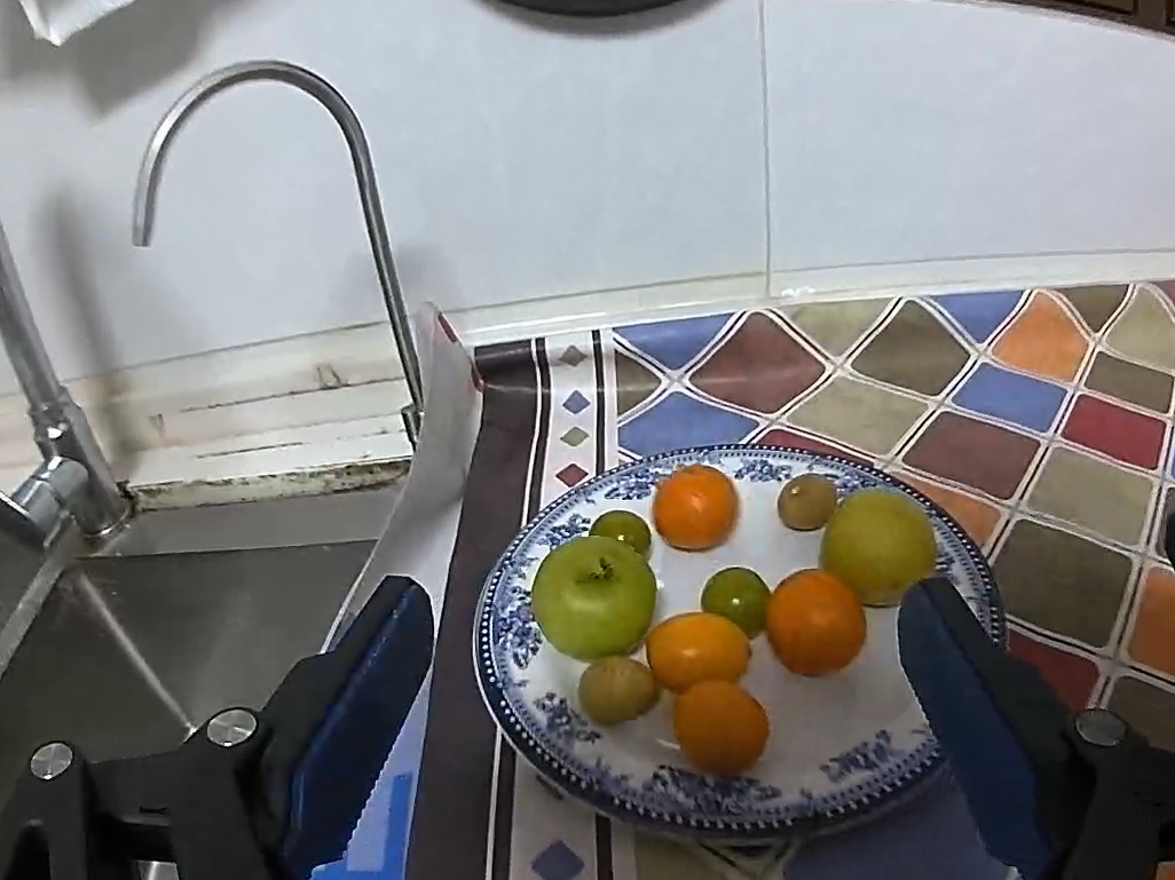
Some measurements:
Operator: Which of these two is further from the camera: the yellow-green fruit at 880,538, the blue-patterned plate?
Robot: the yellow-green fruit
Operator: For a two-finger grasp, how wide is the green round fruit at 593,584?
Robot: 4.8 cm
